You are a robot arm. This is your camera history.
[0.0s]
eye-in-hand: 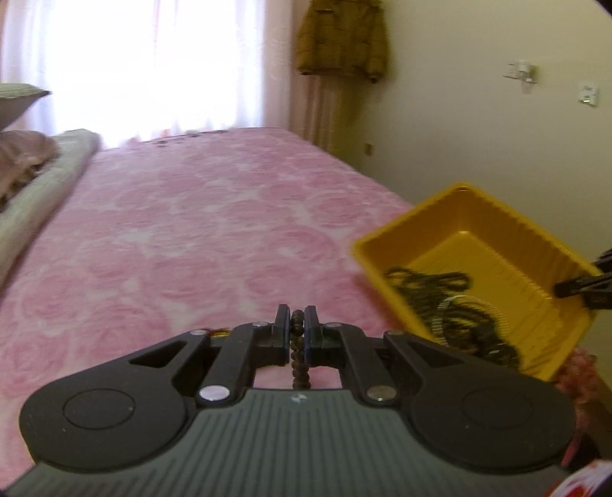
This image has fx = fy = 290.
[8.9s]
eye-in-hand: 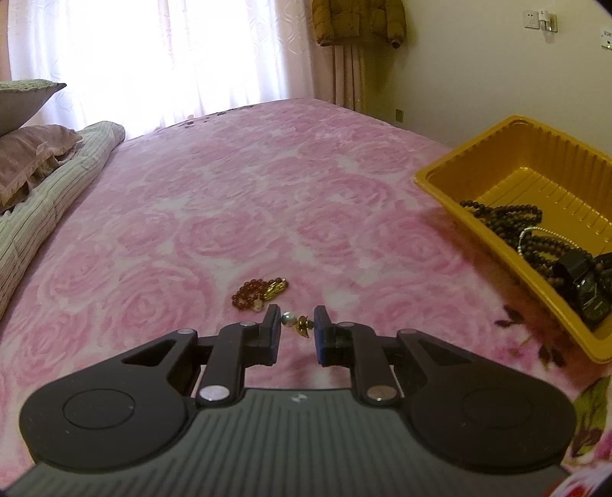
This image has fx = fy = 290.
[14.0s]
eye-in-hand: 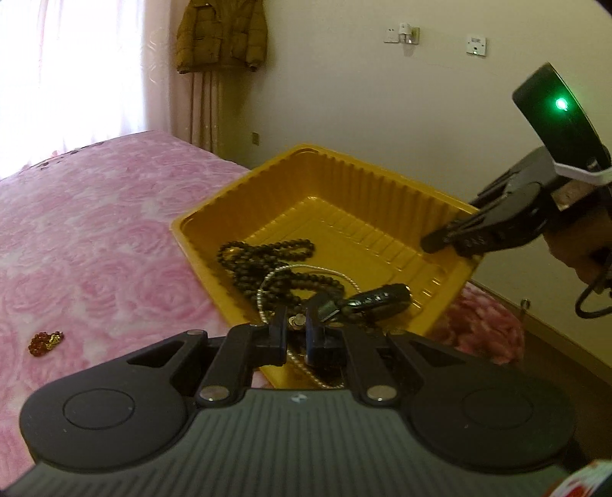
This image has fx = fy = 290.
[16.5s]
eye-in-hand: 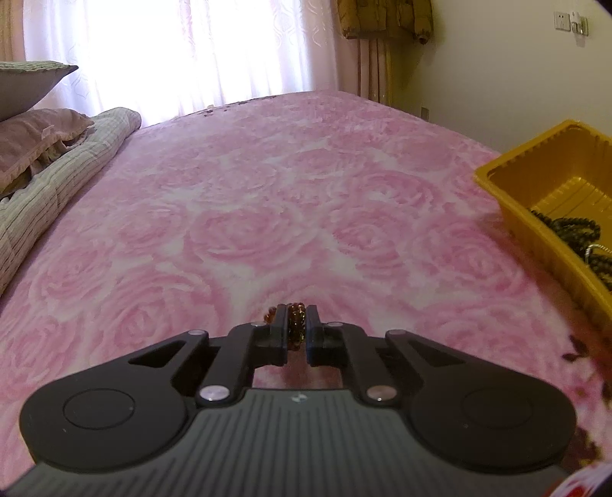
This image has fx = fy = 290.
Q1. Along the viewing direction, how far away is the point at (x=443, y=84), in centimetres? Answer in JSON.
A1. {"answer_cm": 137.7}

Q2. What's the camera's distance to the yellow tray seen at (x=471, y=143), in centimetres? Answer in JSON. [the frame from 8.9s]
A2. {"answer_cm": 27.9}

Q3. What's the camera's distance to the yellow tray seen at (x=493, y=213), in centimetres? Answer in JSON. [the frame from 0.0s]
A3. {"answer_cm": 30.8}

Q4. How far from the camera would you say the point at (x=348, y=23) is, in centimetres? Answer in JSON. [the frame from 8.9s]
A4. {"answer_cm": 133.6}

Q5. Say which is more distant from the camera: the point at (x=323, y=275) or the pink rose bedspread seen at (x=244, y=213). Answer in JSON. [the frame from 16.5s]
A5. {"answer": "pink rose bedspread seen at (x=244, y=213)"}

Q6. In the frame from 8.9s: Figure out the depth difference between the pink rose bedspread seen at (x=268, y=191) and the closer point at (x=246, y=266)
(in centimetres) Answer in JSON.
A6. {"answer_cm": 14.7}

